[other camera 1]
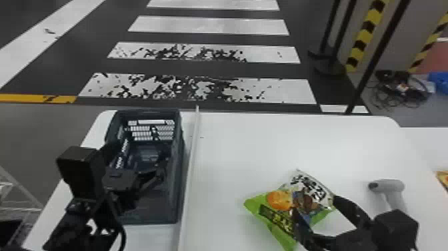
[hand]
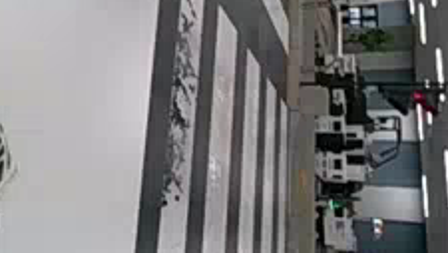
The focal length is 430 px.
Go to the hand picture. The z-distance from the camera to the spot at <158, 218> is 2.41 meters.
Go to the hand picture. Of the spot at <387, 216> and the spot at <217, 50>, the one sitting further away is the spot at <387, 216>.
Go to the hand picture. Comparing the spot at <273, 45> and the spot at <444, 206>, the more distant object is the spot at <444, 206>.
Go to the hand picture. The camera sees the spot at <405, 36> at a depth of 13.70 meters.
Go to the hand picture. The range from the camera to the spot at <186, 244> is 2.79 meters.
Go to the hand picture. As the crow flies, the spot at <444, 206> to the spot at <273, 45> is 7.15 meters.
